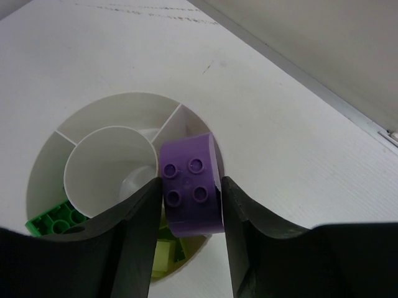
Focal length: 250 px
By how much should the gripper move forward to bring its tips level with the round white divided dish seen at (119,99)?
1. 3.3 inches
2. 0.9 inches
3. 1.7 inches
4. 0.5 inches
Answer: 1. 3.3 inches
Tell me the sideways offset of the round white divided dish seen at (119,99) relative to the end effector.
1. left by 2.4 inches
2. right by 2.4 inches
Answer: 1. left by 2.4 inches
Is the small lilac studded plastic brick seen at (187,211) positioned less than 0.32 inches from the arm's fingertips?
1. Yes
2. No
Answer: 2. No
